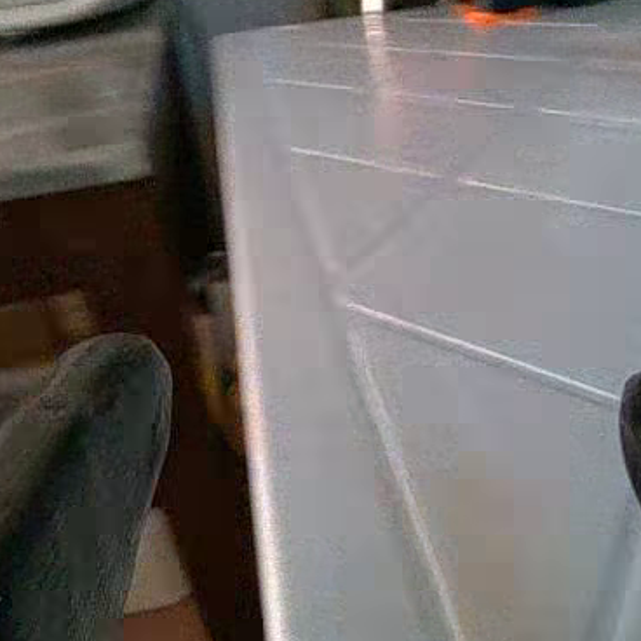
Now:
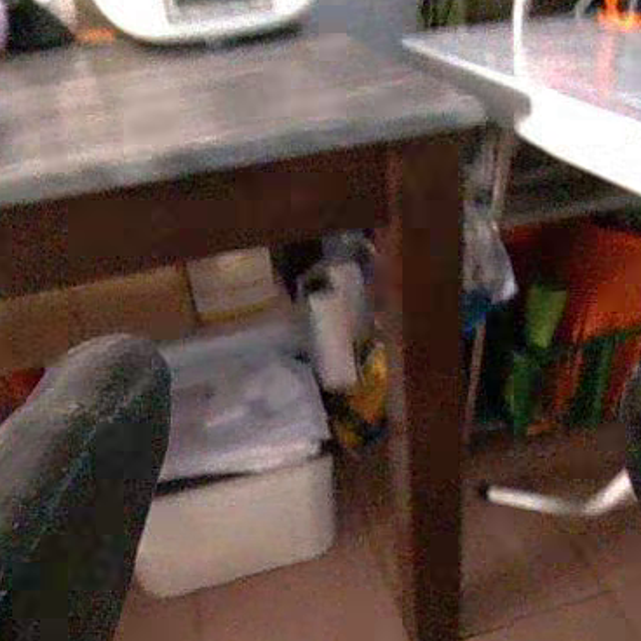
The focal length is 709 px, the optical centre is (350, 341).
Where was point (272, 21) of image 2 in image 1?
[66, 14]
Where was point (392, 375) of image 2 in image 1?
hidden
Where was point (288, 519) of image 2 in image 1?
hidden
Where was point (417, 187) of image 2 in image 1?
[87, 255]
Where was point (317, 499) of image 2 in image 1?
[160, 549]
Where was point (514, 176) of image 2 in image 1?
hidden
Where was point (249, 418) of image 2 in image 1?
hidden
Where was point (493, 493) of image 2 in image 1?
hidden
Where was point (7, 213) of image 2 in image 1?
out of view
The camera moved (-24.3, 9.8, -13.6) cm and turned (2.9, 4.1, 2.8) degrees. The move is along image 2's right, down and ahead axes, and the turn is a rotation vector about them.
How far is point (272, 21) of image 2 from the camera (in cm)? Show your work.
In image 1: (66, 14)
Lens distortion: small
With the camera's turn undone = (66, 14) rotated by (-2.9, -4.1, -2.8) degrees = (-3, 62)
Shift in x = -3 - 272 = -275 px
Pixels from centre = -3 - 350 = -353 px
Depth = (focal length * move right - pixels from centre * move ahead) / shift = (709 * (-24.3) - (-353) * (-13.6)) / (-275) = (-17228.7 - 4800.8) / (-275) = -22029.5 / (-275) = 80.1 cm
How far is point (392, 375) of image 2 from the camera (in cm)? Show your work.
In image 1: hidden, so can't triangulate
Depth ~ 68.4 cm
